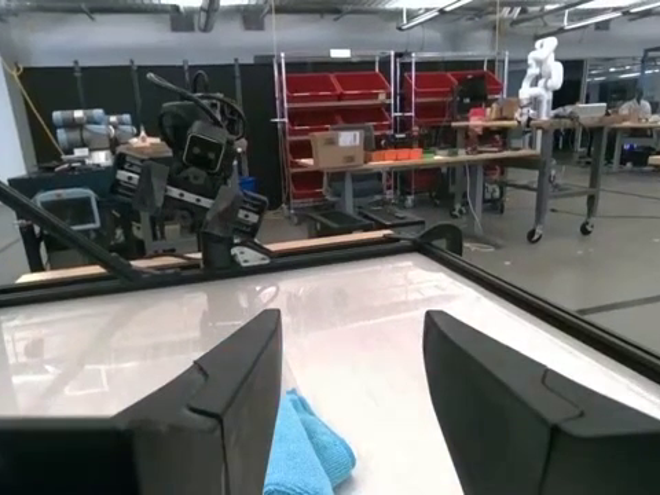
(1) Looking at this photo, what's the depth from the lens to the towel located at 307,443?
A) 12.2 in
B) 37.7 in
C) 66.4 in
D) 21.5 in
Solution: A) 12.2 in
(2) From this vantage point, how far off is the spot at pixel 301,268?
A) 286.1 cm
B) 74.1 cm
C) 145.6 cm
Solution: B) 74.1 cm
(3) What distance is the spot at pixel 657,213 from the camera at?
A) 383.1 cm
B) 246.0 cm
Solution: A) 383.1 cm
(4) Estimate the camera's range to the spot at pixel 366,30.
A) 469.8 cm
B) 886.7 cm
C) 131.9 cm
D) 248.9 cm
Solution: A) 469.8 cm
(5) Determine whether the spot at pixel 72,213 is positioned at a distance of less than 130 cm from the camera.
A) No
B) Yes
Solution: A) No
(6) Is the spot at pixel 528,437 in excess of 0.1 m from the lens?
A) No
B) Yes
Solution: A) No
